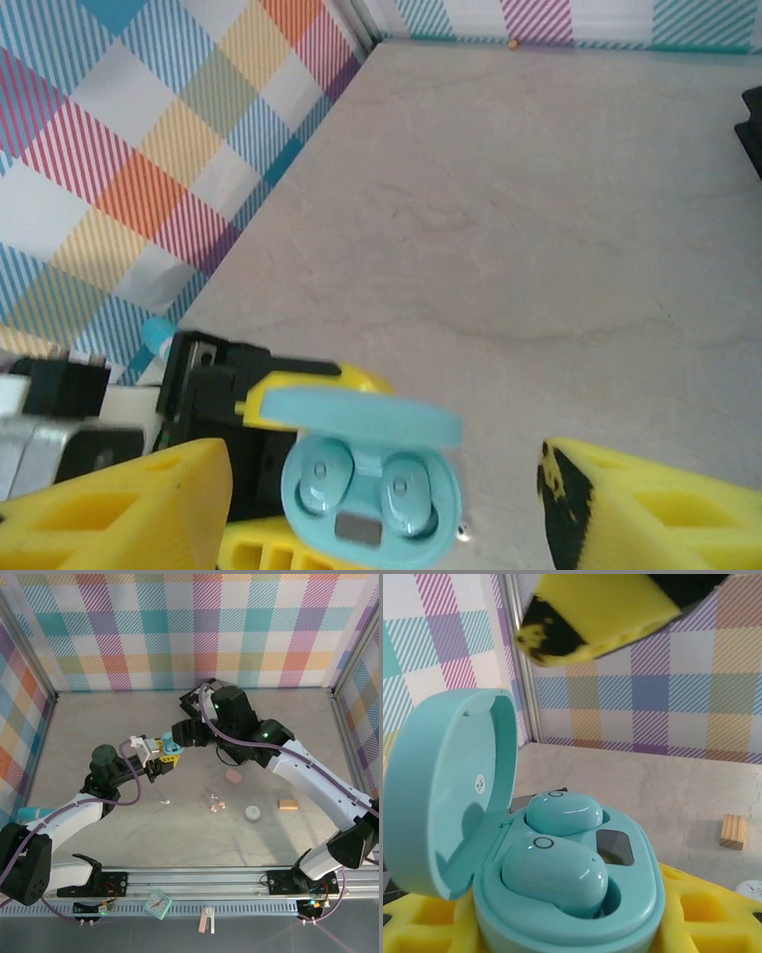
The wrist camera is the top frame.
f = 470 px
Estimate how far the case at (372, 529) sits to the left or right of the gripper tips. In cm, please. From here, 0.3cm to the left.
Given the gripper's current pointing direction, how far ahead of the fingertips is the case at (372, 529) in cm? 2.6cm along the approach axis.
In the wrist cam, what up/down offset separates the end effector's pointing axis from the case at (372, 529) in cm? Should be 5.7cm down.
